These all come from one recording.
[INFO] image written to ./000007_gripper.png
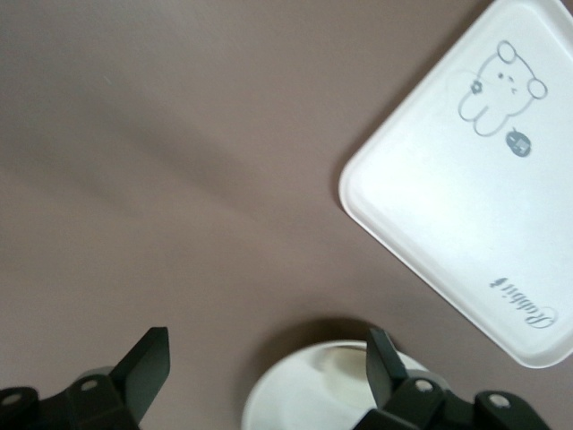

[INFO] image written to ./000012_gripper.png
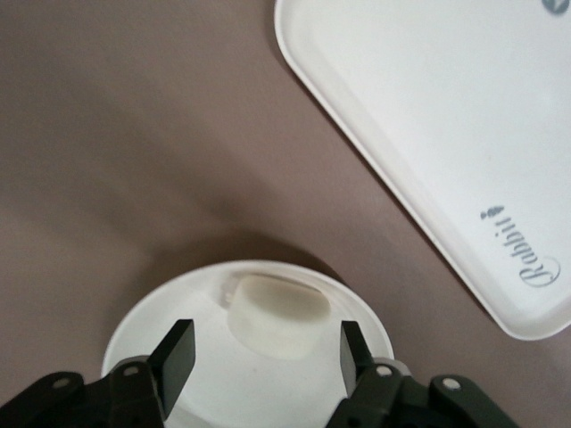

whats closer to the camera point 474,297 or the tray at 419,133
The tray at 419,133.

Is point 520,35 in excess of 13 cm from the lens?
Yes.

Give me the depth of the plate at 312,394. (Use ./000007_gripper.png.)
35.4 cm.

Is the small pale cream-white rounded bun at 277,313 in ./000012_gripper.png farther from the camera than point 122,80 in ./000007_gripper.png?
No.

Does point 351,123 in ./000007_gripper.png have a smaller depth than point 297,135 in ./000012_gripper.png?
No.

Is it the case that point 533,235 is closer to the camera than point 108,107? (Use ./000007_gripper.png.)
No.

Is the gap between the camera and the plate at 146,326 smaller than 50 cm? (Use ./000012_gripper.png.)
Yes.

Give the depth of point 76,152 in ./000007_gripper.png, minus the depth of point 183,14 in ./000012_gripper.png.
9.2 cm.

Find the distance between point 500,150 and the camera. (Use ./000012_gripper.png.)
21.8 cm.

